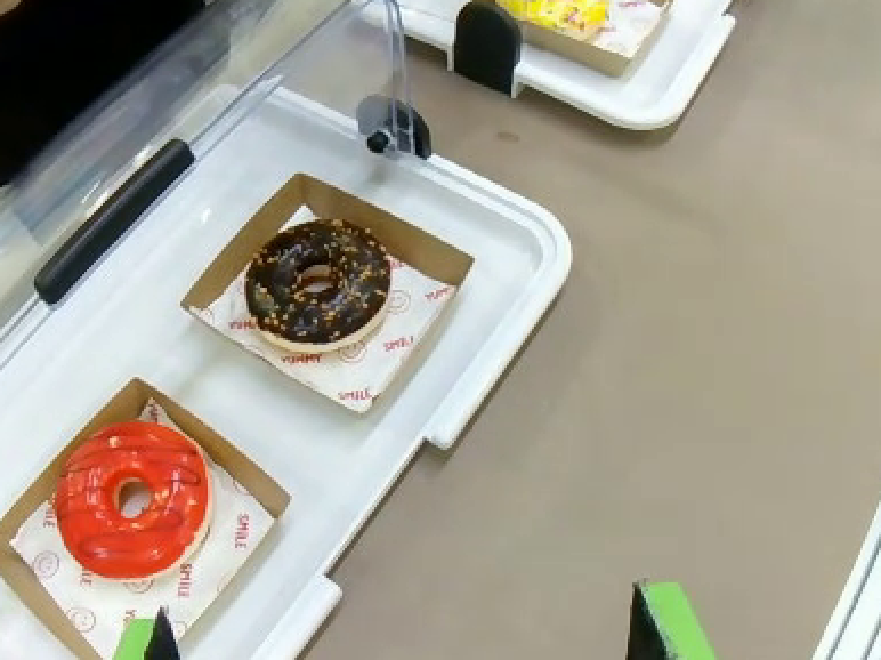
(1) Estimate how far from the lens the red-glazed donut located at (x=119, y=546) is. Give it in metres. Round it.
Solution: 0.44 m
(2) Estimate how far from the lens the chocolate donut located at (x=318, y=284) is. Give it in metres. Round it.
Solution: 0.52 m
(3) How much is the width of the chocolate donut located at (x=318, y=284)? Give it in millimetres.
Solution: 90 mm
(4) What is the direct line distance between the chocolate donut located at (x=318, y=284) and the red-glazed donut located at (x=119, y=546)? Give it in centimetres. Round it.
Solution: 20 cm
